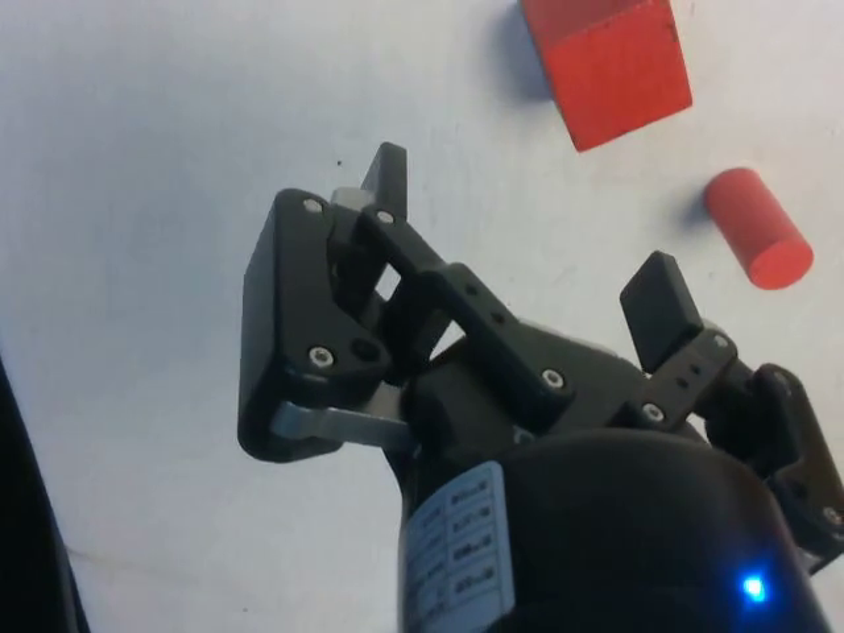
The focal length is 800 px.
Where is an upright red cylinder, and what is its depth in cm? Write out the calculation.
Position in the image: (757, 228)
Edges: (722, 173), (793, 284)
Apparent size = √((793 - 722)² + (284 - 173)²) = 132 px
True size ≈ 6.7 cm
Depth = focal length · true size / apparent size = 800 · 6.7 / 132 = 40.6 cm
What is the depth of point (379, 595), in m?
0.65
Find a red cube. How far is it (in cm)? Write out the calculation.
Position in the image: (605, 60)
Edges: (546, 77), (676, 34)
Apparent size = √((676 - 546)² + (77 - 34)²) = 137 px
True size ≈ 4.9 cm
Depth = focal length · true size / apparent size = 800 · 4.9 / 137 = 28.6 cm
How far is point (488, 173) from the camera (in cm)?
39.2
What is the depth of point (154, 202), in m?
0.39
